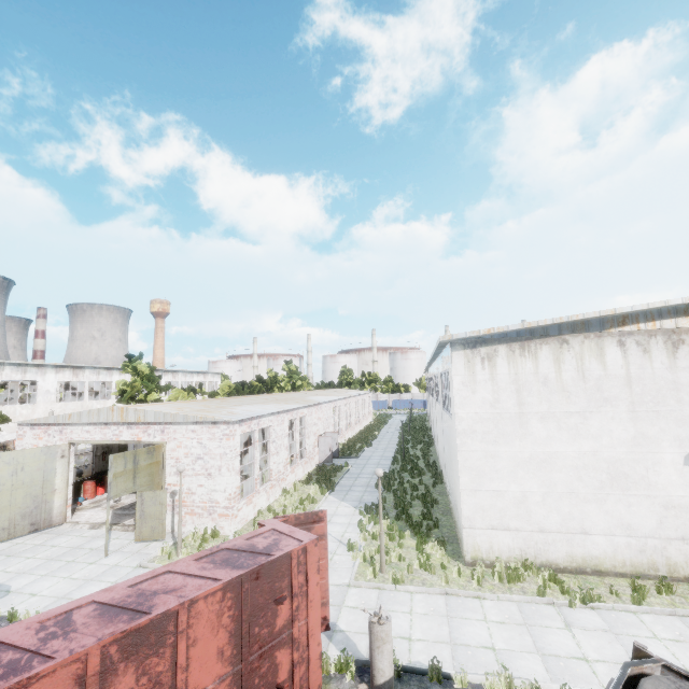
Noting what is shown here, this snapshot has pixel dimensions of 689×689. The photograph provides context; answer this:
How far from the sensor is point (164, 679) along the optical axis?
519cm

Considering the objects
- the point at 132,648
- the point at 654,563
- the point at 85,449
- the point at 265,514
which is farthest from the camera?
the point at 85,449

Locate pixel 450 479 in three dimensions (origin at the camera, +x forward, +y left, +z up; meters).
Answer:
(16.64, -5.12, -6.53)

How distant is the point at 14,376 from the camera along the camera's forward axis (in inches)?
1454

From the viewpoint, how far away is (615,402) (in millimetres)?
11672

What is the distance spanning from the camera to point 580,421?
11828 millimetres

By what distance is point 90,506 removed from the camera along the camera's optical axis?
19.4 metres

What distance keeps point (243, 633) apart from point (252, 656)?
540 millimetres

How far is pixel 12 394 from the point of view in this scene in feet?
172

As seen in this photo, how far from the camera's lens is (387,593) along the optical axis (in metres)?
10.7

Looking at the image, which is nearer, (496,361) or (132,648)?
(132,648)

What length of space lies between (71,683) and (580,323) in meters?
15.0

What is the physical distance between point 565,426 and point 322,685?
10313mm

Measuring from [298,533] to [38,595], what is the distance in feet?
33.6

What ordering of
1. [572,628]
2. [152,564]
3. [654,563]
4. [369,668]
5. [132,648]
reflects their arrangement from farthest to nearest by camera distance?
1. [152,564]
2. [654,563]
3. [572,628]
4. [369,668]
5. [132,648]

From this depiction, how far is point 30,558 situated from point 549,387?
69.0 feet

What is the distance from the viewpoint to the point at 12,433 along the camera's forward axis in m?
36.4

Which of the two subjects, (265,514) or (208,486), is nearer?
(208,486)

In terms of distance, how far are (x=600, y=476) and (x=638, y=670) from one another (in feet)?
28.2

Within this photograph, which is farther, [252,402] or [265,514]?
[252,402]

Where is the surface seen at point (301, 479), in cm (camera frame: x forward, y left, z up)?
(2381, 294, -934)

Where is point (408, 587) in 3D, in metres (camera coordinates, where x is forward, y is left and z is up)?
(10.75, -2.00, -7.58)

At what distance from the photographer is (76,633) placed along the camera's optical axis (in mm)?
4812
